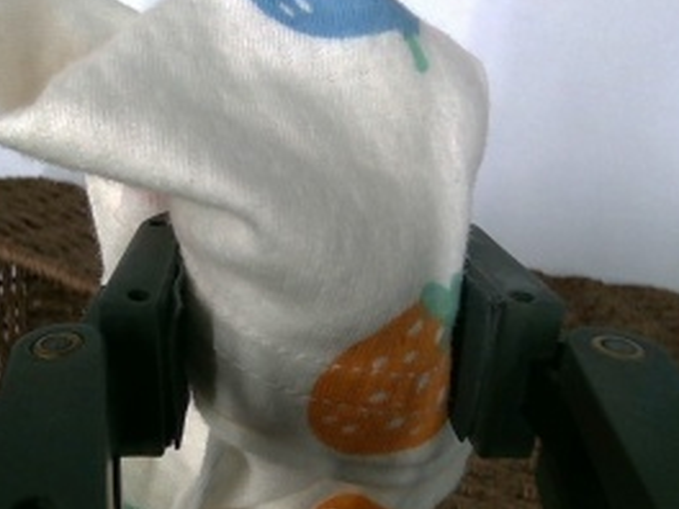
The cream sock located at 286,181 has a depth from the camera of 8 centimetres.
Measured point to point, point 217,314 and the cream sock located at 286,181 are 2 centimetres apart.
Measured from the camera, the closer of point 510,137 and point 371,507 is point 371,507.
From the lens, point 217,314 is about 8 centimetres away.
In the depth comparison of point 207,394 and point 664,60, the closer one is point 207,394.
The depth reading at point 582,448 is 7 centimetres.
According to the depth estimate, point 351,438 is 9 centimetres from the camera.
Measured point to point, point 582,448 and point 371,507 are 4 centimetres apart.
